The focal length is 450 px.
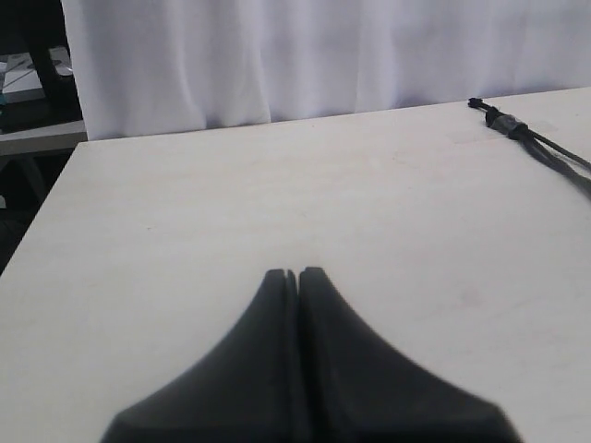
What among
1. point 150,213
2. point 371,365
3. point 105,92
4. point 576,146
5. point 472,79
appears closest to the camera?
point 371,365

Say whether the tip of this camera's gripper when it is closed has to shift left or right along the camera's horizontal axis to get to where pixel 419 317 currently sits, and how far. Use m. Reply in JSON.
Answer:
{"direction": "right", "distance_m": 0.092}

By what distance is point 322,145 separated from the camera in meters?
0.623

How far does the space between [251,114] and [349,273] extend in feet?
1.239

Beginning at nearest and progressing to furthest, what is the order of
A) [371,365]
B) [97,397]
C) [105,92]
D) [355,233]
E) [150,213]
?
1. [371,365]
2. [97,397]
3. [355,233]
4. [150,213]
5. [105,92]

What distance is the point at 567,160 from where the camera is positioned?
0.546 m

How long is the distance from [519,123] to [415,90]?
0.171 m

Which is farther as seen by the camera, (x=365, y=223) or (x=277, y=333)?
(x=365, y=223)

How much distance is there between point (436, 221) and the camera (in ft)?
1.462

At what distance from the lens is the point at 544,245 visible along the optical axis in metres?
0.405

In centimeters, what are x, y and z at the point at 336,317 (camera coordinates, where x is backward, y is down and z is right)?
(-8.9, 2.3, 0.8)

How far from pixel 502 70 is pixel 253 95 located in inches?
15.60

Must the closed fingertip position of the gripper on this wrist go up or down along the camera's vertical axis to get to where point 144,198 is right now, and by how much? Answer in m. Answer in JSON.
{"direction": "up", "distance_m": 0.034}

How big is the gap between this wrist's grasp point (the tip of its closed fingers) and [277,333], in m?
0.038

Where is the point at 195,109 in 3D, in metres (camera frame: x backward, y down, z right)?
(-0.673, -0.135, -0.145)

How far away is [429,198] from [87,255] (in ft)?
1.155

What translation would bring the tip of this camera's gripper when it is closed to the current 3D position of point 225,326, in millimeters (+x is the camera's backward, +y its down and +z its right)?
(-233, 65, -54)

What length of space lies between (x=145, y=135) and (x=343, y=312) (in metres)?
0.650

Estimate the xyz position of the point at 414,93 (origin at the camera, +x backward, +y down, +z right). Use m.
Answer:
(-0.723, -0.170, 0.191)

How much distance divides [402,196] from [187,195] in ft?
0.801

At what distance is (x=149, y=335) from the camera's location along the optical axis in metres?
0.352

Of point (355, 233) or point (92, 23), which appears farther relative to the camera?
point (92, 23)

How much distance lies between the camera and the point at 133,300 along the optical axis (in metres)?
0.387

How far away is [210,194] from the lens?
530mm

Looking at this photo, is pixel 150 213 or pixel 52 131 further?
pixel 52 131

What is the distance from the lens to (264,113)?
2.272ft

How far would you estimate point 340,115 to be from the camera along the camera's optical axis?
0.708 metres
